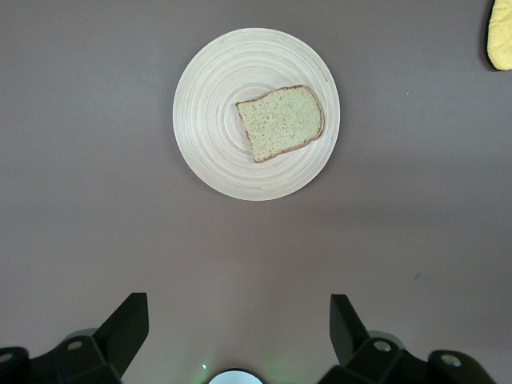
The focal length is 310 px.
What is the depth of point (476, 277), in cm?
64.9
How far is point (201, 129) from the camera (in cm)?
58.7
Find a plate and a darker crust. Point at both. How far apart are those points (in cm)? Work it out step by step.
Plate: at (248, 63), depth ≈ 56.0 cm
Darker crust: at (322, 120), depth ≈ 56.3 cm
Gap in the image plane ≈ 17.0 cm
Depth gap = 56.3 − 56.0 = 0.3 cm
Straight-line distance = √(gap in the image plane² + depth gap²) = √(17.0² + 0.3²) = 17.0 cm
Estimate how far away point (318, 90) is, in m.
0.558
